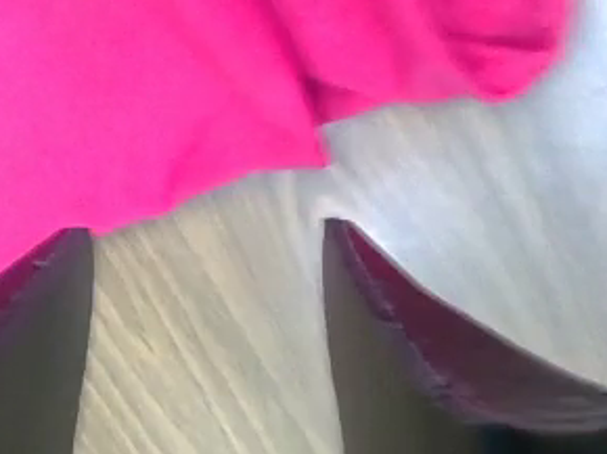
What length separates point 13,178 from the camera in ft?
0.743

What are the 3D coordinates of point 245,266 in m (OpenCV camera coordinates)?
(-0.017, 0.011, 0.245)

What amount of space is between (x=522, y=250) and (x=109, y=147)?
114 mm

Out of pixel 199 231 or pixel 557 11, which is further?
pixel 199 231

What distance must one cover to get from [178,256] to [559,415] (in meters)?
0.188

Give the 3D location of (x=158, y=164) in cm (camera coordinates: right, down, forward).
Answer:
(-4.0, -1.7, 22.4)

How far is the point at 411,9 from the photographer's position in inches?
7.32

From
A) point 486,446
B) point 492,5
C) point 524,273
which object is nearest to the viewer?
point 486,446

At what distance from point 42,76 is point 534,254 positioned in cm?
13.8

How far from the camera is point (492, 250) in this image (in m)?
0.228

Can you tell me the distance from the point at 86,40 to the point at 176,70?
0.079 ft

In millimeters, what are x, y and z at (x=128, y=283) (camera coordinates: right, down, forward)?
(-54, 17, 255)

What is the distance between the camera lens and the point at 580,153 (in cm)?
21.3

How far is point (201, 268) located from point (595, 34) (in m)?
0.126

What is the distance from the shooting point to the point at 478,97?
0.653 ft

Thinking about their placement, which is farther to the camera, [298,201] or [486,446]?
[298,201]

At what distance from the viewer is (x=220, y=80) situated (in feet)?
0.677

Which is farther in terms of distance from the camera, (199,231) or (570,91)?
(199,231)

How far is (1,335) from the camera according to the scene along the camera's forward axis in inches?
3.68

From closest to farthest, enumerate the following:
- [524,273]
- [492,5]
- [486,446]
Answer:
[486,446], [492,5], [524,273]

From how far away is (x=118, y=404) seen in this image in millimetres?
277

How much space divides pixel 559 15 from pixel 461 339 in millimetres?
124

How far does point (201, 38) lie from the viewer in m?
0.194
